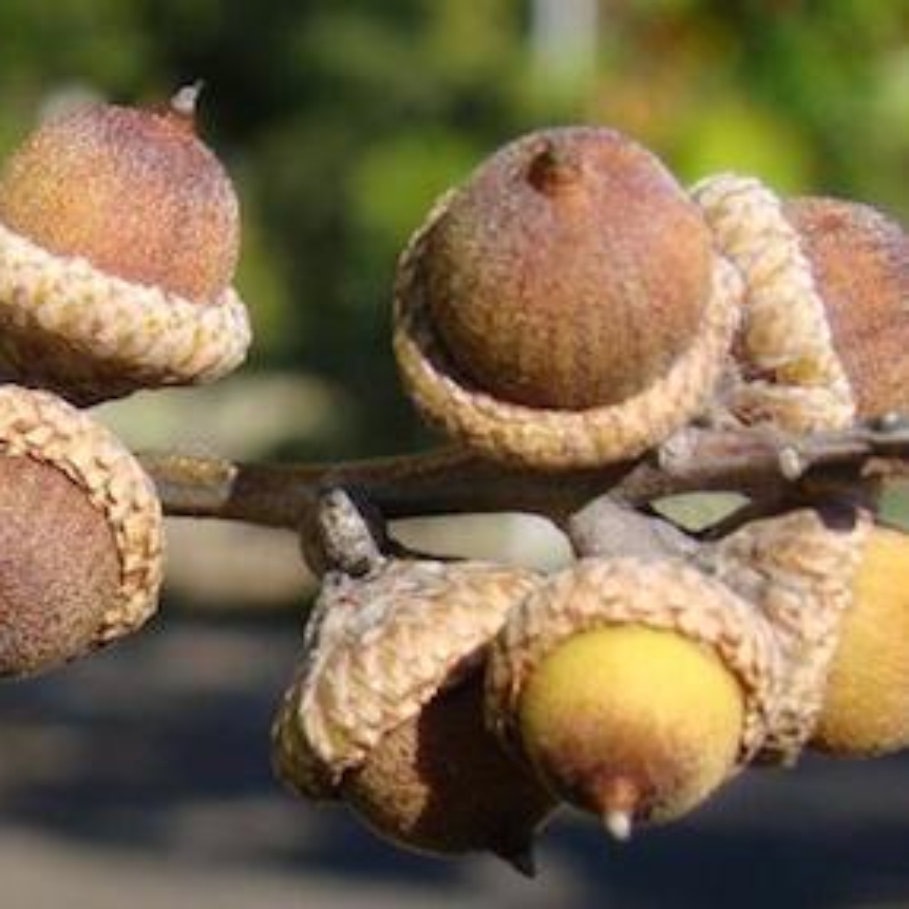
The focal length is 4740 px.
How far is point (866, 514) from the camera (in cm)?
17.9
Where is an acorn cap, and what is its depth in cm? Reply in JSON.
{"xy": [552, 422], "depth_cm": 17.6}
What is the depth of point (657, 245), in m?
0.175
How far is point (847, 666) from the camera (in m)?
0.178
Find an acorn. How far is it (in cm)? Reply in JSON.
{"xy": [565, 305], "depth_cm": 17.5}
